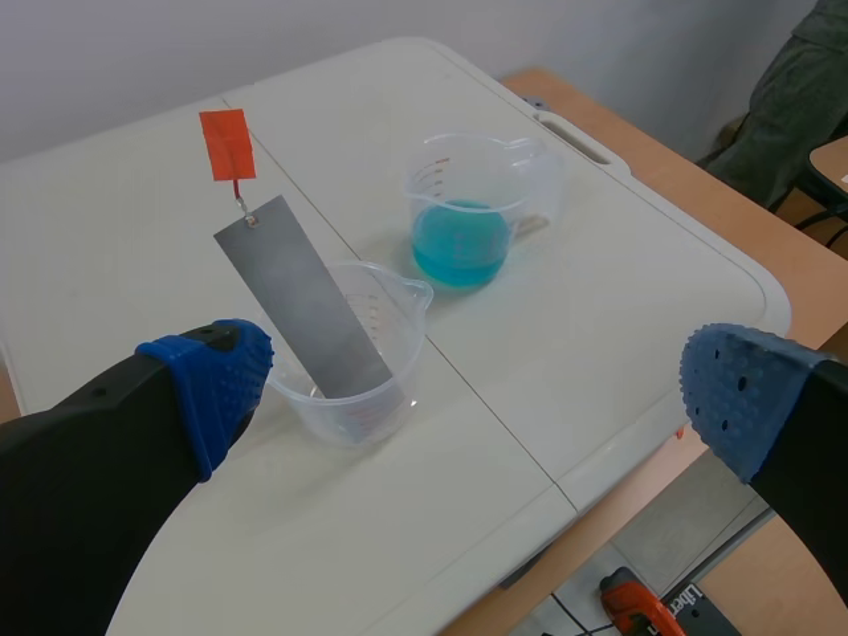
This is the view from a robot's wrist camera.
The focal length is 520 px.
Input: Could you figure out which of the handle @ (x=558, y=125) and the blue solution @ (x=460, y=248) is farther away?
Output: the handle
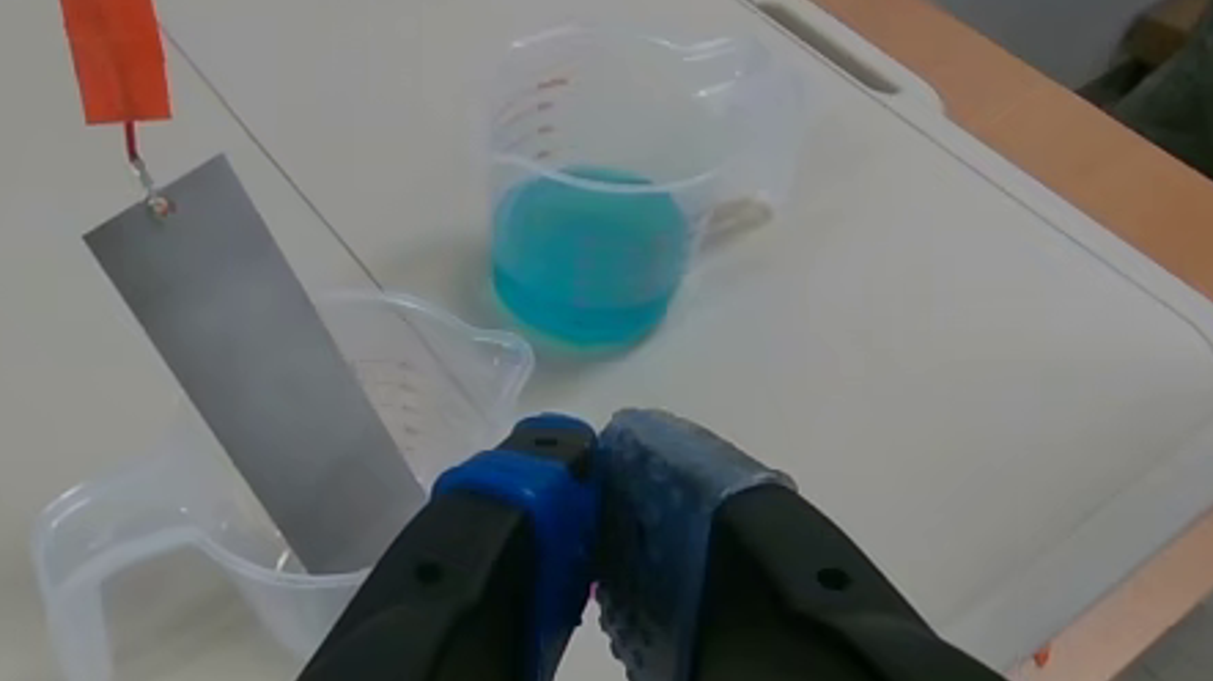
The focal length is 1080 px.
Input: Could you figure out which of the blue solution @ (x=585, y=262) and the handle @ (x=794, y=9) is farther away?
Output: the handle
